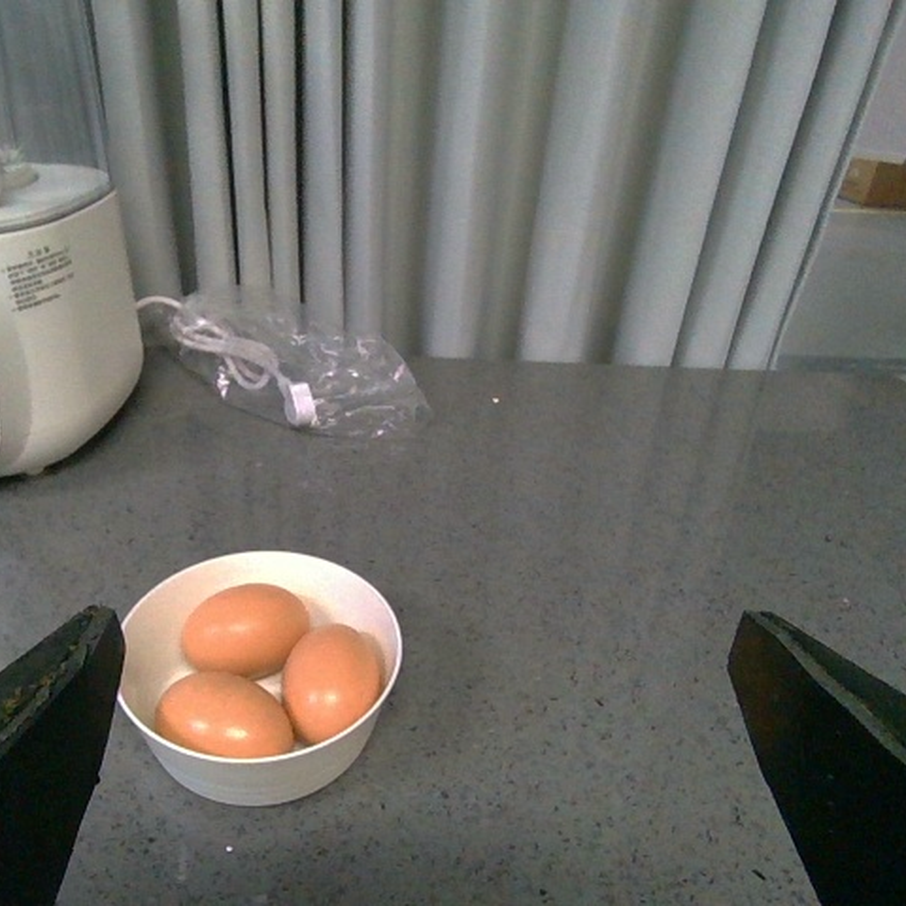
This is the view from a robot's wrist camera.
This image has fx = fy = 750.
Where does the white bowl located at column 261, row 763 lie vertically with respect to the gripper's line of approach, according to the wrist camera? down by 15.6 centimeters
What is the lateral distance, with direction, from the gripper tips to the white bowl located at column 261, row 763? left by 4.1 centimeters
What distance is the white bowl located at column 261, row 763 from the camera at? 26.6 centimeters
